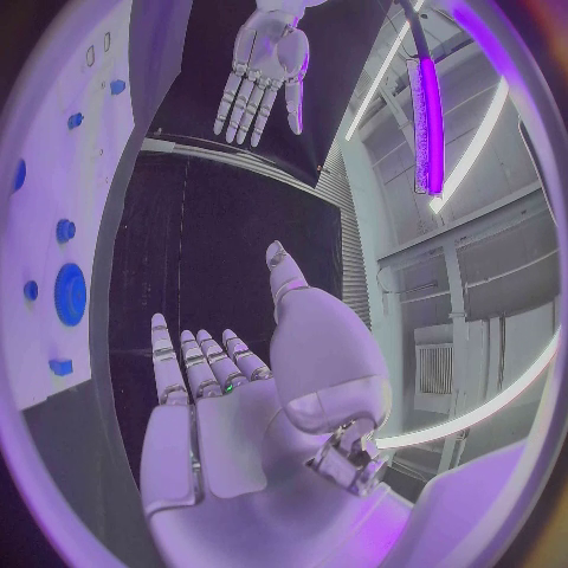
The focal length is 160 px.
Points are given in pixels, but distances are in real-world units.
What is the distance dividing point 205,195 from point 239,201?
0.585 ft

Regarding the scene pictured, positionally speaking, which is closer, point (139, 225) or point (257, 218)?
point (139, 225)

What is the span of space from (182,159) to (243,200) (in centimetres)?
38.8

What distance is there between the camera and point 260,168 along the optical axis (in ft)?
2.85

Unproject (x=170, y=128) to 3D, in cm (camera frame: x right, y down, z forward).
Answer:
(-59.3, -68.7, 60.0)

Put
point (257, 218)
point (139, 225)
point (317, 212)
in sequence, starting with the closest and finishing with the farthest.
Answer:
point (139, 225) → point (257, 218) → point (317, 212)

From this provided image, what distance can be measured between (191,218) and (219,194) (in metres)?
0.17

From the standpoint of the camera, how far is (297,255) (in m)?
0.91

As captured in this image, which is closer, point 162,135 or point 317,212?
point 162,135

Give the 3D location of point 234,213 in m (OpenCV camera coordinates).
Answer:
(-0.220, -0.283, 0.759)

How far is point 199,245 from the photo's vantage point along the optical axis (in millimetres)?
675

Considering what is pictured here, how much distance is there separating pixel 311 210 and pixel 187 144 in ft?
2.73

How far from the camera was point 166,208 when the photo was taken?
614mm

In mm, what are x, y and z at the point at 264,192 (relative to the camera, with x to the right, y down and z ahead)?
(-79, -415, 847)

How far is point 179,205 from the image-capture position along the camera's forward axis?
0.65m

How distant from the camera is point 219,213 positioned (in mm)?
726

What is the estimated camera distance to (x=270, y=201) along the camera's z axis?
860 mm

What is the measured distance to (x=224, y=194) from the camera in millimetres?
743

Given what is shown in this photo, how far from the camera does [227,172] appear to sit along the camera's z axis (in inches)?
29.89

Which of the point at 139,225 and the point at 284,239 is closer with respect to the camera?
the point at 139,225

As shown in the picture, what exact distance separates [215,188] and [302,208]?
1.731 feet

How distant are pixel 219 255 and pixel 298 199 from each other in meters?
0.57

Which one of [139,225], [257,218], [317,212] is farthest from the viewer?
[317,212]
